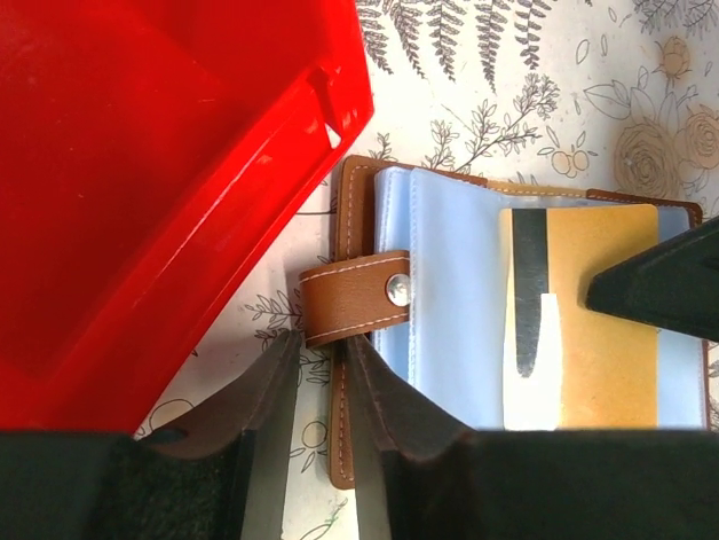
<question>Say whether the arm needs to shift left or right to align with the red plastic bin at (89, 154).</question>
<answer>Left, I think.</answer>
<question>How far does the TCP still need to travel forward to reach the level of the red plastic bin at (89, 154)?</question>
<answer>31 mm in the pointing direction.</answer>
